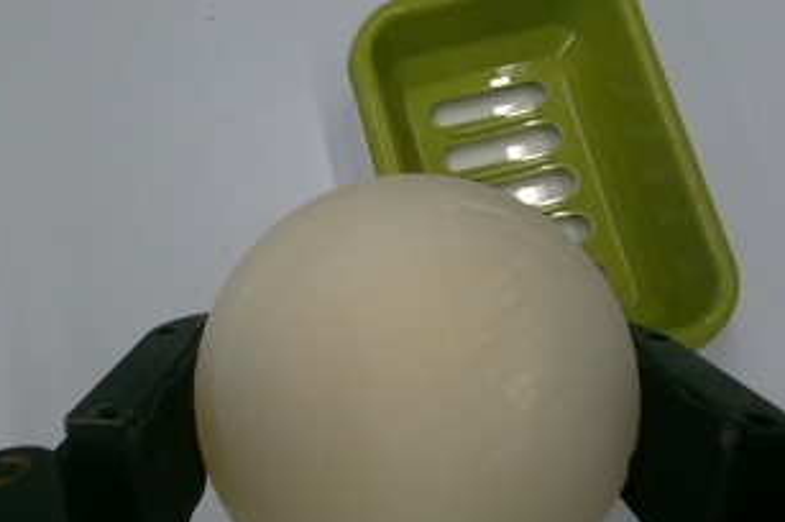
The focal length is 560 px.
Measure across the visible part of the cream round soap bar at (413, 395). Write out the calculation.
Actual size ≈ 6.3 cm
Edges: (198, 395), (637, 395)
Size in the image = 637 - 198 = 439 px
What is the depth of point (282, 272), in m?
0.075
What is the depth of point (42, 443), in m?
0.193
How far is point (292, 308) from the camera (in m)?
0.074
